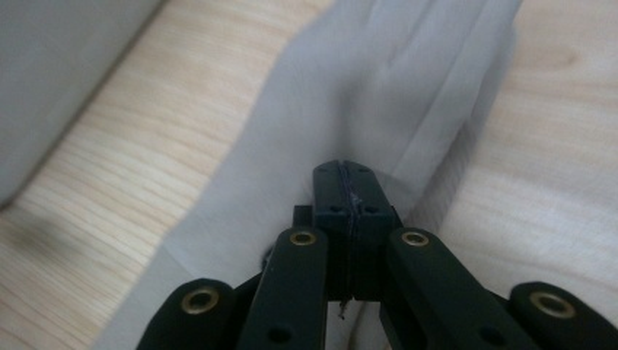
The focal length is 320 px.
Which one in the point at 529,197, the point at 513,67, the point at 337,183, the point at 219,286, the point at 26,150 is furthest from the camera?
the point at 26,150

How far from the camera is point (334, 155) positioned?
0.140m

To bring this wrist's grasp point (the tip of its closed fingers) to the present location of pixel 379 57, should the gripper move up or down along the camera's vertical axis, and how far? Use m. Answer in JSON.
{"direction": "up", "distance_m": 0.063}

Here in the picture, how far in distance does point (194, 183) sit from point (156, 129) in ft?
0.143

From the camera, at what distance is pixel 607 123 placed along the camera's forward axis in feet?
0.423

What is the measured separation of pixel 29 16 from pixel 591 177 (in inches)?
9.98

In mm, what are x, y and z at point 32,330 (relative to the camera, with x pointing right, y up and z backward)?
(-126, -71, -144)

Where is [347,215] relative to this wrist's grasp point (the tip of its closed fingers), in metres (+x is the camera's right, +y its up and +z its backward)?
(0.001, -0.004, 0.033)

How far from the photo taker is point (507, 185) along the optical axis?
5.02 inches

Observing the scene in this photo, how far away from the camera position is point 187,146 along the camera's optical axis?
16.6 cm

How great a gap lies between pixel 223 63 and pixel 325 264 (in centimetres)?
15.4

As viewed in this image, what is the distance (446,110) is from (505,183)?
38 millimetres

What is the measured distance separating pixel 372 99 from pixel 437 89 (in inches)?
1.12

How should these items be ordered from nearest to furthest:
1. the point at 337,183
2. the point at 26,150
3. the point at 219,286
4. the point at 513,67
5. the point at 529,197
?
the point at 219,286 → the point at 337,183 → the point at 529,197 → the point at 513,67 → the point at 26,150

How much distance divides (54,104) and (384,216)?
190 millimetres

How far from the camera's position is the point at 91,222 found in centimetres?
16.0

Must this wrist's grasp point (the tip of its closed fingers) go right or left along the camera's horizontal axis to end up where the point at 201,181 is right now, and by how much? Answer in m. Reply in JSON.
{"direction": "left", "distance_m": 0.061}

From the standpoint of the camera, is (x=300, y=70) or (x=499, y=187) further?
(x=300, y=70)

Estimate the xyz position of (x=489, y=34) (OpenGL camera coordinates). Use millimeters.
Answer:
(85, 66, -147)

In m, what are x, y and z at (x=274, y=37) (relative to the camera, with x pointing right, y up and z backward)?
(-0.019, 0.079, -0.183)

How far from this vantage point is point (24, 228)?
0.166m

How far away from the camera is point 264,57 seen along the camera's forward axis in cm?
17.8

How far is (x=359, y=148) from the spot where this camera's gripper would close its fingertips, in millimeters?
35

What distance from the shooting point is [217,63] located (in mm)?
183

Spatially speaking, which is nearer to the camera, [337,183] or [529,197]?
[337,183]

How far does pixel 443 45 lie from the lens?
14.6 cm

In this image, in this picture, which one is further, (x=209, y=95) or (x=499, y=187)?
(x=209, y=95)
